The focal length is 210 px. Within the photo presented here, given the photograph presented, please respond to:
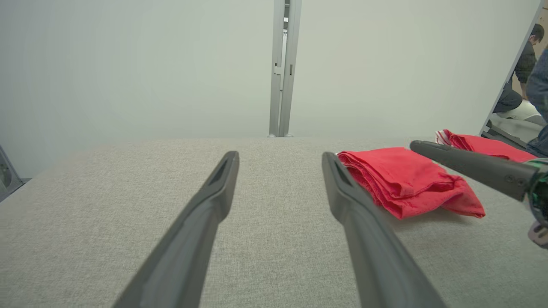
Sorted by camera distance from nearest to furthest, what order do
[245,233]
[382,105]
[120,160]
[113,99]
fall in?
[245,233]
[120,160]
[113,99]
[382,105]

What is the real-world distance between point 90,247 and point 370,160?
0.365m

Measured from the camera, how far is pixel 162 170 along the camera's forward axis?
13.86 inches

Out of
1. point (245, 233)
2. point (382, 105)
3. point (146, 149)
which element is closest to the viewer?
point (245, 233)

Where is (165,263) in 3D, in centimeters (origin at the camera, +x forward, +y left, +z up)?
(5.3, 2.8, -3.0)

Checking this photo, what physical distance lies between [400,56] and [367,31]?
0.166 metres

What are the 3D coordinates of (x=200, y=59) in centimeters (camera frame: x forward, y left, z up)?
(66.4, 23.4, 28.1)

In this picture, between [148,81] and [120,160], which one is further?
[148,81]

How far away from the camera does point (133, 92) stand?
0.680 meters

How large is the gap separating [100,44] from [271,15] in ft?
1.712

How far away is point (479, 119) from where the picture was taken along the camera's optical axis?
928 mm

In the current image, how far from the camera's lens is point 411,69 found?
773mm

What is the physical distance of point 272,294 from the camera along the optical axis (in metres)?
0.194

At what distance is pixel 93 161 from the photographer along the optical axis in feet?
1.248

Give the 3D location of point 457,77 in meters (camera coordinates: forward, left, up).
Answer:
(0.813, -0.744, 0.281)

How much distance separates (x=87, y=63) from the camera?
0.620m

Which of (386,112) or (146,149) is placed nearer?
(146,149)

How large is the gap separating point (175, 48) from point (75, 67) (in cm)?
31.7

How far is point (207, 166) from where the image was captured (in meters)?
0.365

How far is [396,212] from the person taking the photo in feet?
0.825

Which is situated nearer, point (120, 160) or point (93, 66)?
point (120, 160)

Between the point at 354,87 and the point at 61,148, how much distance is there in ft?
3.622

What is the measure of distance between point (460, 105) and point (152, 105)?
1236 mm
